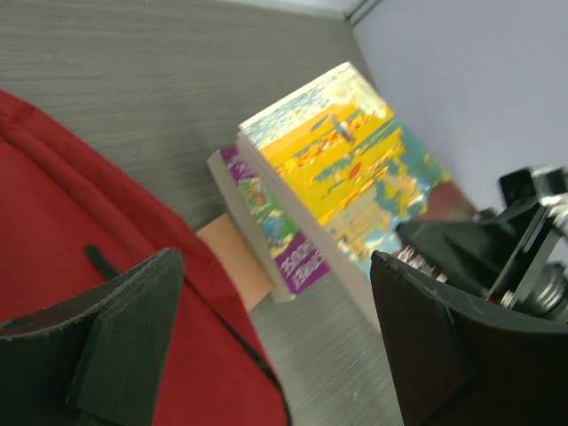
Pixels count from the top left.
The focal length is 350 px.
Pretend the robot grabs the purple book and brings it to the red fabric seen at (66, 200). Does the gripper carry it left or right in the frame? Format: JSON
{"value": "left"}
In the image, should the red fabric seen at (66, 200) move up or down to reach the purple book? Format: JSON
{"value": "down"}
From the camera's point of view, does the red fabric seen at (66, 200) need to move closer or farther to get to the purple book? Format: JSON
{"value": "farther"}
